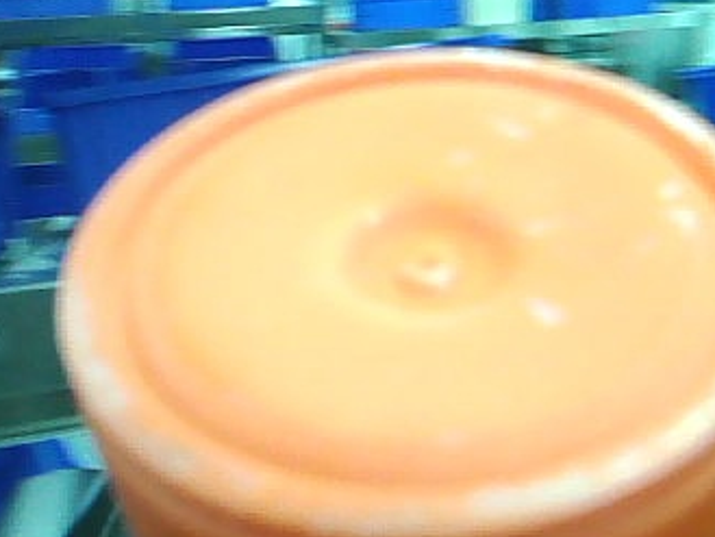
Q: From this vantage point, how far off is the orange capacitor at pixel 427,394, in cm?
A: 6.9
Q: depth of point 170,268
I need it in cm.
A: 7.9
Q: Depth to point 431,148, please. I need it in cm.
A: 8.4
Q: Work out how far the orange capacitor at pixel 427,394 is from point 431,148. I need it in cm.
A: 2.3
Q: Tell me the distance between point 183,351 and point 177,209. I need it in cm.
A: 1.4
Q: What depth would a depth sensor at the camera report for point 177,209, in cm?
A: 8.3
